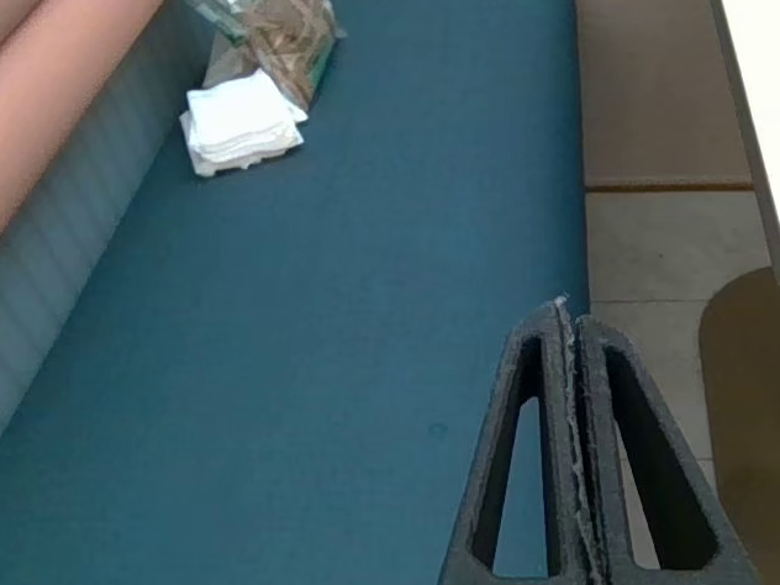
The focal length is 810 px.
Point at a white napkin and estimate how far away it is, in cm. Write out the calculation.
Position in the image: (237, 124)
Opposite edges: (186, 139), (296, 106)
Apparent size = √((296 - 186)² + (139 - 106)²) = 115 px
True size ≈ 14.1 cm
Depth = focal length × true size / apparent size = 810 × 14.1 / 115 = 99.3 cm
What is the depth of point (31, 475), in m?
0.679
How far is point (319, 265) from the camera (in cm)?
83.5
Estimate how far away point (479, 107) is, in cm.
102.3
